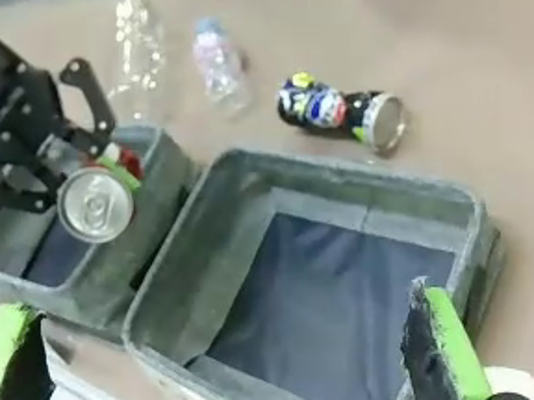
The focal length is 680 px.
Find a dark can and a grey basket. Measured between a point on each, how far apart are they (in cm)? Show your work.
Dark can: at (371, 115), depth ≈ 61.3 cm
Grey basket: at (190, 291), depth ≈ 66.2 cm
Gap in the image plane ≈ 24.1 cm
Depth gap = 66.2 - 61.3 = 4.9 cm
Straight-line distance = √(gap in the image plane² + depth gap²) = √(24.1² + 4.9²) = 24.6 cm
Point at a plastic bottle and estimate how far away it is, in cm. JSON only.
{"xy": [214, 50], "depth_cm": 82.1}
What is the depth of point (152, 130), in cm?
74.9
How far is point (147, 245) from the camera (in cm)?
69.6
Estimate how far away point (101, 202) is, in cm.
46.9
